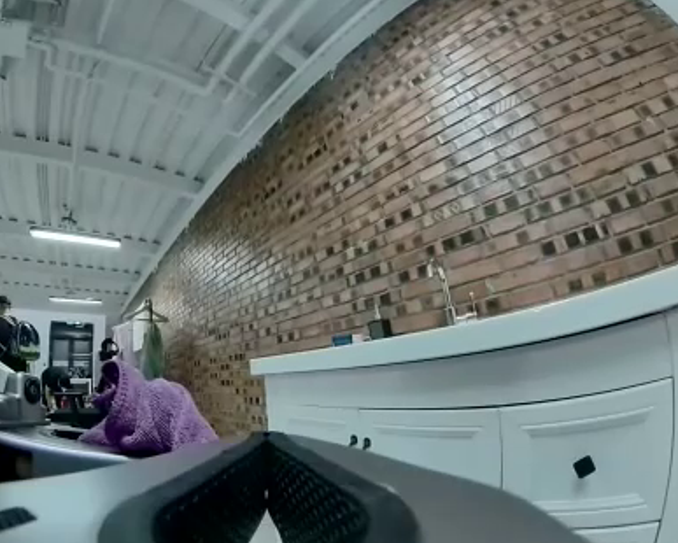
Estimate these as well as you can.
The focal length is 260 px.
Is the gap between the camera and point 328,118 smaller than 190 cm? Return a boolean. true
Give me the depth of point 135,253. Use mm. 3365 mm
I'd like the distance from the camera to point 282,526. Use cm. 7.5 cm
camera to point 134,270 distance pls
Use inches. 146.2 in
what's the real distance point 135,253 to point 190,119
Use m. 2.574 m
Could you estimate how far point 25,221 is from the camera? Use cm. 198.3 cm
